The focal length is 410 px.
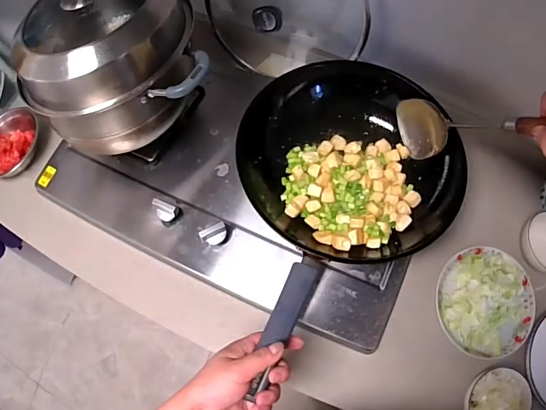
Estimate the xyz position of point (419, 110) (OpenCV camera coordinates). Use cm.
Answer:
(21.8, -14.7, 58.5)

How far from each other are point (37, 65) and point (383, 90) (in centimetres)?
54.5

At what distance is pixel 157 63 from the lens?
0.556 metres

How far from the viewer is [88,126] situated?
600mm

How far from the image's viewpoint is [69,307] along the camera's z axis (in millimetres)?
1452

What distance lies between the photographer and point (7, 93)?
80.2cm

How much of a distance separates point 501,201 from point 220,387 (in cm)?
62.8

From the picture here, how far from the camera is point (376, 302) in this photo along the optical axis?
2.031 feet

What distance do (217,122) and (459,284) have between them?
0.600m

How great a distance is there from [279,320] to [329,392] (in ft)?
0.794

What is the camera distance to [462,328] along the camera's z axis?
58.3 centimetres

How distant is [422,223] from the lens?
23.09 inches

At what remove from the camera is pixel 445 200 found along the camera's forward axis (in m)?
0.539

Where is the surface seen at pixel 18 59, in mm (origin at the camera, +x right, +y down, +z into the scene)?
(-371, -210, 481)

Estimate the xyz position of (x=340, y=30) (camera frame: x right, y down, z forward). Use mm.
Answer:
(116, -325, 708)

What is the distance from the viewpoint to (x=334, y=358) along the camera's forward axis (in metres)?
0.616
